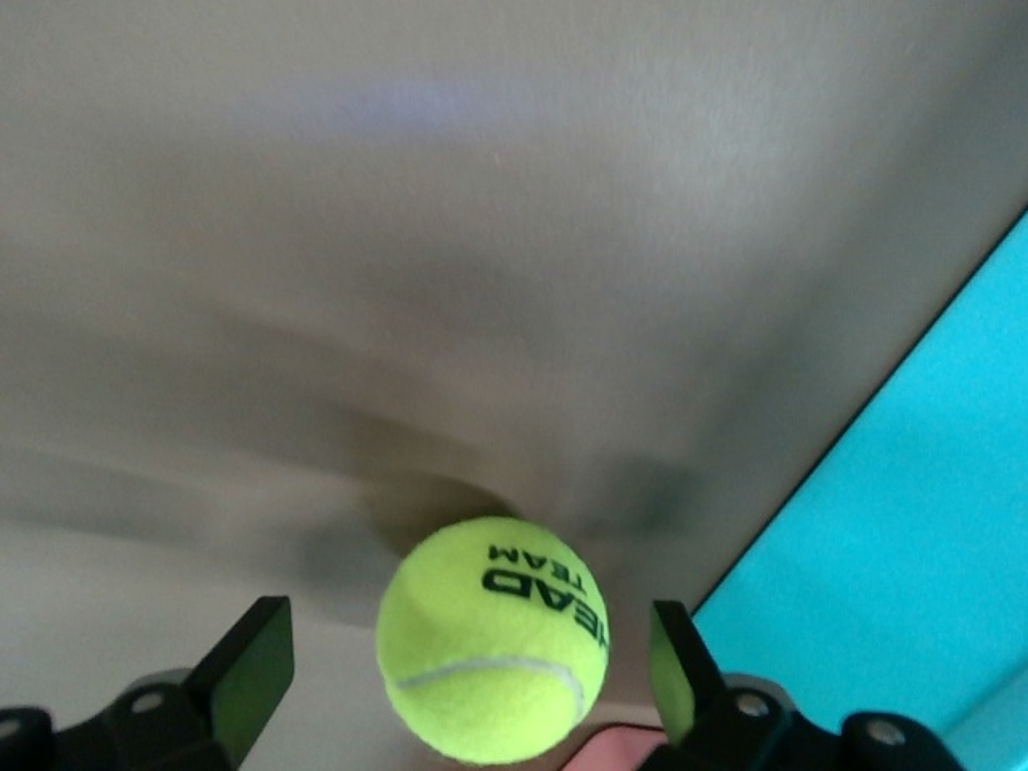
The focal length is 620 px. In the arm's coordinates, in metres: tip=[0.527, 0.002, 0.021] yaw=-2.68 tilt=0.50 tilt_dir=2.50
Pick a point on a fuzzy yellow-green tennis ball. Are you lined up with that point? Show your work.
Fuzzy yellow-green tennis ball: at (493, 638)
Going straight down, the gripper lands at: (477, 614)
Error right in the image: about 0.000 m
Error up in the image: about 0.024 m (measured in the arm's xy plane; from this camera angle, the point appears below the landing spot)
Image right, in the arm's axes = (cos(yaw), sin(yaw)) = (cos(-2.68), sin(-2.68)) = (-0.895, -0.445)
Image up, in the arm's axes = (-sin(yaw), cos(yaw)) = (0.445, -0.895)
Move = error right * image right + error up * image up = 0.000 * (-0.895, -0.445) + 0.024 * (0.445, -0.895) = (0.011, -0.021) m
New position = tip + move = (0.527, 0.002) + (0.011, -0.021) = (0.538, -0.019) m
Distance to move = sqrt(0.011^2 + (-0.021)^2) = 0.024 m
Lined up (within 0.02 m)? 0.024 >= 0.02, so no
